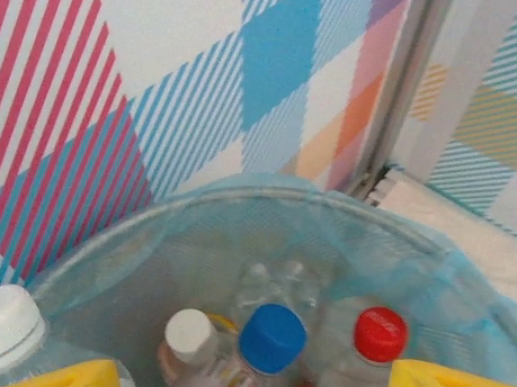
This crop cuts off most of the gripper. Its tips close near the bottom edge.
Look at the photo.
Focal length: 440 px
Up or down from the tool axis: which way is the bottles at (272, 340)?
Go down.
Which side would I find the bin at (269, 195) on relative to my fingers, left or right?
My answer: right.
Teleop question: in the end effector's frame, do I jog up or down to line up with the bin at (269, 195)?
Move the gripper down.
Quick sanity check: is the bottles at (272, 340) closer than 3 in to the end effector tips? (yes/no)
No.
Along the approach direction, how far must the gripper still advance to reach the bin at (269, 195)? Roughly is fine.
The bin at (269, 195) is 16 cm ahead.
